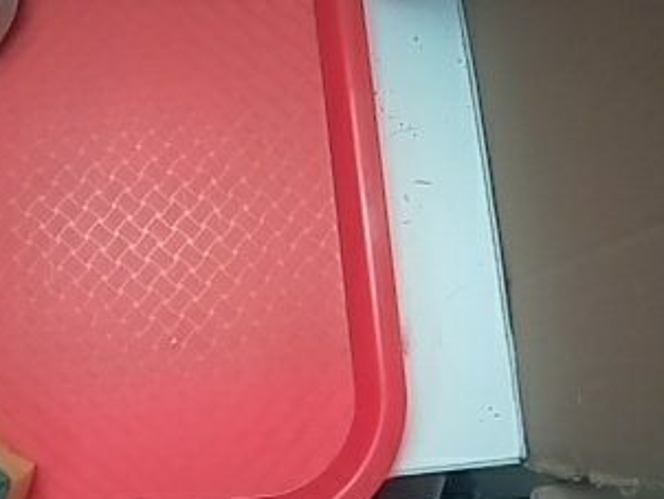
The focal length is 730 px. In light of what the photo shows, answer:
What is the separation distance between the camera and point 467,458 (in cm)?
28.3

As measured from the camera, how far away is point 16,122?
0.940 feet

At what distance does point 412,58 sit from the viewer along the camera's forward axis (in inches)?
12.21

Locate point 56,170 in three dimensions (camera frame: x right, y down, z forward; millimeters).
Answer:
(-110, -33, 285)

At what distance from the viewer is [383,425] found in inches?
10.68

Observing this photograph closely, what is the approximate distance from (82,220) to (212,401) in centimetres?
8.8

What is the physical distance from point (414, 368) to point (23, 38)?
20.9cm

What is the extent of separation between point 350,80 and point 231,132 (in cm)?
5.1

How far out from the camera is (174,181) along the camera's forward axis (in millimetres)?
289

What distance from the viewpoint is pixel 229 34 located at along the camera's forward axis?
0.992 ft

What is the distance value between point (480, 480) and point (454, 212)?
10.6cm

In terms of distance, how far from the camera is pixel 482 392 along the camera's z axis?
0.29 m

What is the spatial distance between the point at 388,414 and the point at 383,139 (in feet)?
0.36

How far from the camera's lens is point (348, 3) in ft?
0.99

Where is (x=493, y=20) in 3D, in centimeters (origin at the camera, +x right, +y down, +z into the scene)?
(6.0, -8.4, 28.4)

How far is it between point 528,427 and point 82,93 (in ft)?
0.72

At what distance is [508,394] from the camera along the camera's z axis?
288 mm

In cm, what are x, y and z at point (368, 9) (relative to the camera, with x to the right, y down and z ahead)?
(1.5, -9.9, 31.2)
